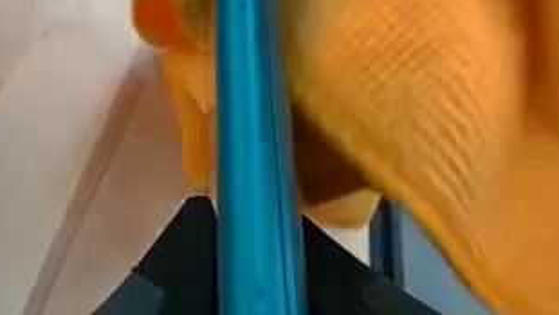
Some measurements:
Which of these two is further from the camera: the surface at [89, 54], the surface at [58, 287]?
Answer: The surface at [89, 54]
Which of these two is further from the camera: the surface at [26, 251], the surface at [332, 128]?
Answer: The surface at [26, 251]
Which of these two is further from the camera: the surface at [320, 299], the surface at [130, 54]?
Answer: The surface at [130, 54]
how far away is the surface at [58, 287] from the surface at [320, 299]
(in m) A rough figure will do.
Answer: 0.16 m
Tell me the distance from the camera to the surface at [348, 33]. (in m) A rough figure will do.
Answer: 0.10 m
